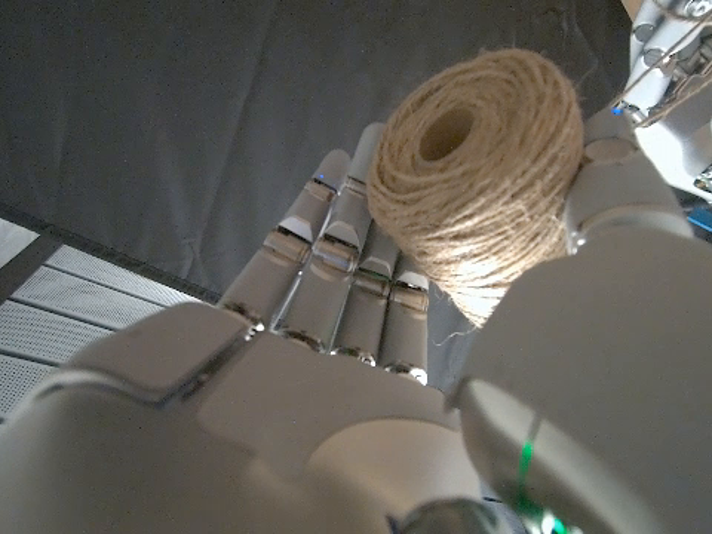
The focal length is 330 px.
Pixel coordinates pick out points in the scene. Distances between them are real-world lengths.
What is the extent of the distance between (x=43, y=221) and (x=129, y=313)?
896mm

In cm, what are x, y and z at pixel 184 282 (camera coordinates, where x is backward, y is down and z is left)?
(-71.1, 3.1, 35.7)

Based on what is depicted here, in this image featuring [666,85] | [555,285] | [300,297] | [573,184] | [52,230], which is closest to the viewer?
[555,285]

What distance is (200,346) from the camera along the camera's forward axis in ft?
0.227

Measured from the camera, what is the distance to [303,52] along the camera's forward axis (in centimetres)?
52.6

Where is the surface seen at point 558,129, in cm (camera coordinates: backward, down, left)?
(-7.8, -3.1, -4.9)

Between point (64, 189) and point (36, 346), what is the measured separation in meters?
0.841

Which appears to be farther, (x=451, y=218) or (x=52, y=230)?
(x=52, y=230)

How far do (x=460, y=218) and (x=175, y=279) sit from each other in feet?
2.417

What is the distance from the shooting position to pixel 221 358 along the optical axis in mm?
71

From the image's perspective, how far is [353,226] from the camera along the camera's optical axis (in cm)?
12.0

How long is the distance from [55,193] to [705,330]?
2.644ft

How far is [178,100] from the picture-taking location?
545 millimetres

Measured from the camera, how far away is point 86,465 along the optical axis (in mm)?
47

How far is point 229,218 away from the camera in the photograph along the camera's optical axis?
0.648m

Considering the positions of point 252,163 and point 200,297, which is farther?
point 200,297

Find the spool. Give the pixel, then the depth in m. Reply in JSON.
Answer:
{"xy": [479, 155], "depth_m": 0.088}

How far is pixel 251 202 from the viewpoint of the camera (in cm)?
63.4
